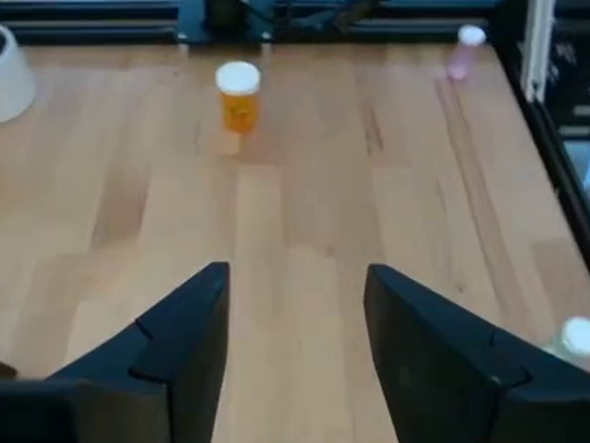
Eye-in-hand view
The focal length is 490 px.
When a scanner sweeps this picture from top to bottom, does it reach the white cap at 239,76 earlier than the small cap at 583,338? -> yes
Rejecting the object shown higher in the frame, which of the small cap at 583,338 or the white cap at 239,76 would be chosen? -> the small cap
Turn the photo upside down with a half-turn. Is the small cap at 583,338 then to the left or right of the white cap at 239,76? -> left
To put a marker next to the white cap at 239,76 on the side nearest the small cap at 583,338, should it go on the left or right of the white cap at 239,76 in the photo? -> right
